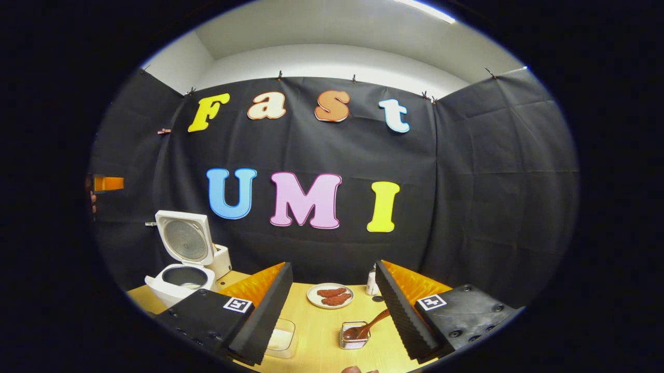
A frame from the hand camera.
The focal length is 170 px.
<question>From the camera, how far is pixel (209, 274), in centimeters? A rough figure will do. Answer in JSON.</question>
<answer>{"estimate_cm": 42}</answer>
<question>Pixel (312, 75) farther than pixel (213, 224) by, in centimeters? A rough figure will do. Answer in JSON.</question>
<answer>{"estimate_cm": 17}</answer>
<question>Which is at a greater distance from the camera, pixel (422, 148) or pixel (233, 263)? Answer in JSON.</question>
<answer>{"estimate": "pixel (422, 148)"}</answer>
<question>Now find how far pixel (422, 148) is from pixel (213, 224). In centimeters, please. A rough figure will do. Answer in JSON.</question>
<answer>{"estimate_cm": 138}</answer>
<question>Please tell me the depth of pixel (265, 118) as seen from the camera. In centimeters, please. A rough figure will do. Answer in JSON.</question>
<answer>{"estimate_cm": 84}</answer>
<question>how far away is pixel (234, 232) from the camera in this shot
In centimeters, please. A rough figure will do. Answer in JSON.</question>
<answer>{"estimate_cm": 79}</answer>
